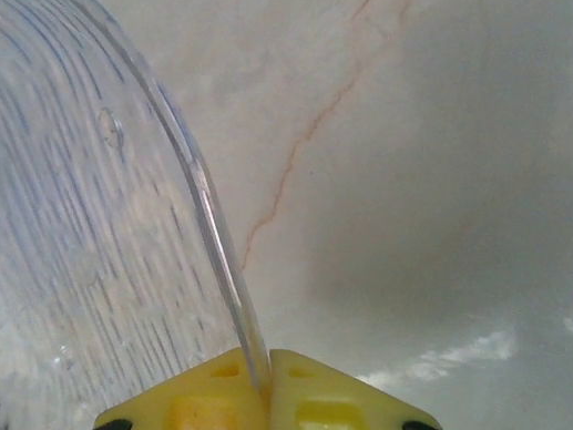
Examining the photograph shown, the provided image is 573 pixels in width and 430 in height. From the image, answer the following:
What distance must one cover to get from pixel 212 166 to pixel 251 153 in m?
0.01

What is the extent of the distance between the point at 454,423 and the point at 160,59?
0.11m

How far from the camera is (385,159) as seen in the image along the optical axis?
3.55 inches

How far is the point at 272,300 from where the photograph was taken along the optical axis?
0.363ft

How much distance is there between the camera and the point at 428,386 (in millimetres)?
103

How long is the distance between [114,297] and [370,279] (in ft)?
0.26

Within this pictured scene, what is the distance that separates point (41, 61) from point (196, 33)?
0.153 feet

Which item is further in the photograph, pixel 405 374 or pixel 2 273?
pixel 2 273

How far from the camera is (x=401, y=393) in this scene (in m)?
0.11

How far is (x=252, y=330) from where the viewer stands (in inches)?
4.55

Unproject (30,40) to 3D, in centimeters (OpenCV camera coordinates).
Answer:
(-6.7, -4.6, 10.9)

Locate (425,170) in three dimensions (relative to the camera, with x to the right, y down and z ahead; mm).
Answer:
(27, -9, 88)

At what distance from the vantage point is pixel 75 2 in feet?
0.33

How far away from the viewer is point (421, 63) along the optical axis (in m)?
0.08

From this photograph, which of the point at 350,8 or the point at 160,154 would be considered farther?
the point at 160,154

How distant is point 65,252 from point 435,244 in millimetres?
106

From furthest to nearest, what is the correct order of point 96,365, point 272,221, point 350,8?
point 96,365, point 272,221, point 350,8

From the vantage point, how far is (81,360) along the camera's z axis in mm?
146

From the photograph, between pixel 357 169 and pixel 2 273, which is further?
pixel 2 273

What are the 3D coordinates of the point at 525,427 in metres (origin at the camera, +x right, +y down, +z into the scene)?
(0.053, 0.047, 0.098)

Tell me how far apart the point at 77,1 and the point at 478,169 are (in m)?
0.10

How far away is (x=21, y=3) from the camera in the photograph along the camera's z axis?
0.11 meters

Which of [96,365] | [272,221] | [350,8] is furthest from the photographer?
[96,365]
